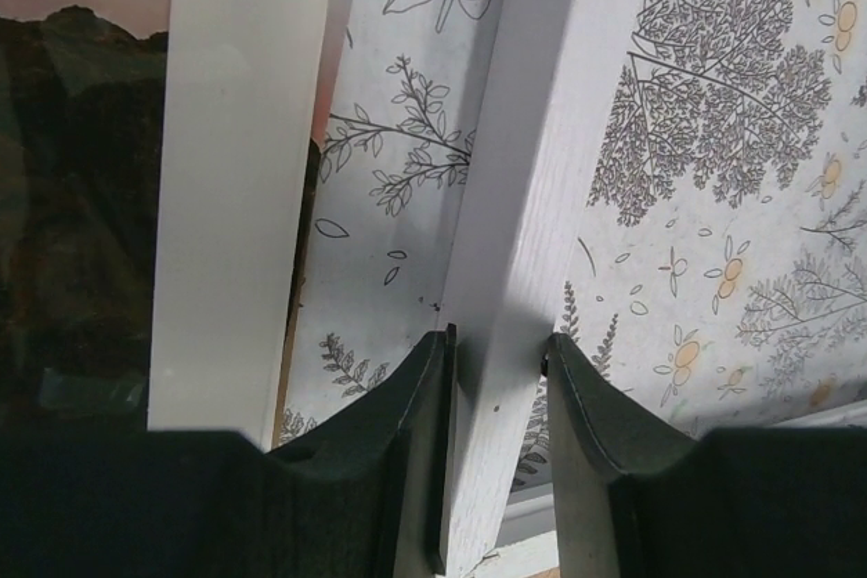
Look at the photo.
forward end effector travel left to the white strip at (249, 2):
2.3 centimetres
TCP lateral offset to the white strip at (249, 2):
left: 4.5 centimetres
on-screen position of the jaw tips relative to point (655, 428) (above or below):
above
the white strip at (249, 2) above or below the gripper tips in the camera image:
above
